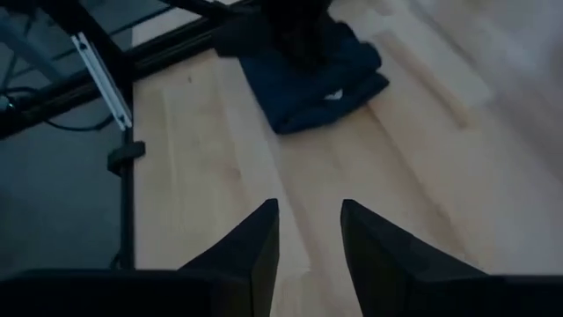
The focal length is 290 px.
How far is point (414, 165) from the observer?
310mm

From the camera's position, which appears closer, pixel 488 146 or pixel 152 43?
pixel 488 146

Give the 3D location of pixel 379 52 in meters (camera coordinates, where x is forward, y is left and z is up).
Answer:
(0.403, -0.136, 0.152)

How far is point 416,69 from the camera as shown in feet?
1.224

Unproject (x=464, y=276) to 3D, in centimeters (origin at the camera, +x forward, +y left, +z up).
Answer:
(5.0, -3.2, -2.0)

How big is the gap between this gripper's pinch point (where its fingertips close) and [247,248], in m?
0.047

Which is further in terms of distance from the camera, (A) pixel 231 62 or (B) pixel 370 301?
(A) pixel 231 62

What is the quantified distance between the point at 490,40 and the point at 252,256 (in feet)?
1.473

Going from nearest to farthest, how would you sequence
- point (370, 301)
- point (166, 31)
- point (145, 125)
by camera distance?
point (370, 301), point (145, 125), point (166, 31)

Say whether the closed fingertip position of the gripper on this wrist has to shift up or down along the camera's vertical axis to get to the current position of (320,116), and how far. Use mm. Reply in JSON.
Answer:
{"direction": "up", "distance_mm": 73}

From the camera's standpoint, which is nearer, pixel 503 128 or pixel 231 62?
pixel 503 128

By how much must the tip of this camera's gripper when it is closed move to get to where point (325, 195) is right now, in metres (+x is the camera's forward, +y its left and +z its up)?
(0.209, -0.037, -0.021)

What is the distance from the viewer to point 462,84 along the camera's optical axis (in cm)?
34.6

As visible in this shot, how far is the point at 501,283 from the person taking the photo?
3.8cm

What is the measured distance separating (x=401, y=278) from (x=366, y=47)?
376mm

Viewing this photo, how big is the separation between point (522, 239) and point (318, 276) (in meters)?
0.187

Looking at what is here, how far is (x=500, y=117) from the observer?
0.314m

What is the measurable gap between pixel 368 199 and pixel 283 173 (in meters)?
0.101

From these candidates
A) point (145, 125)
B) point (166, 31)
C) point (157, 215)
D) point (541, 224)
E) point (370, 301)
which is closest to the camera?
point (370, 301)

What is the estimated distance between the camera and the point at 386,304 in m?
0.070

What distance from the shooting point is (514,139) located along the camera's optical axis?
11.77 inches

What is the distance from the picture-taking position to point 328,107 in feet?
1.187

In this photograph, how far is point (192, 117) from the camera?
42.8 centimetres

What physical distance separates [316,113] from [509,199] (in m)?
0.219

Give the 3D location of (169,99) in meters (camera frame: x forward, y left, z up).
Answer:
(0.462, 0.184, 0.099)

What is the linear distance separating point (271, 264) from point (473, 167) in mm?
291

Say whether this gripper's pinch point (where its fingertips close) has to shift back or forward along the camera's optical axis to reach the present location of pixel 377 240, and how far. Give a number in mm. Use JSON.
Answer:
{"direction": "back", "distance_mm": 36}
